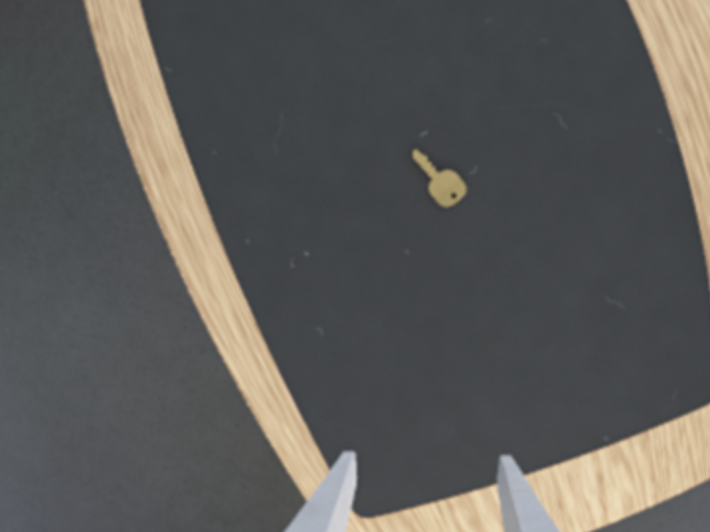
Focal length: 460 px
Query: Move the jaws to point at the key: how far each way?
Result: right: 6 mm, then up: 90 mm
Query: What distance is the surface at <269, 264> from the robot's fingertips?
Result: 198 mm
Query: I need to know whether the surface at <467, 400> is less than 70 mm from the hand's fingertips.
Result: nope
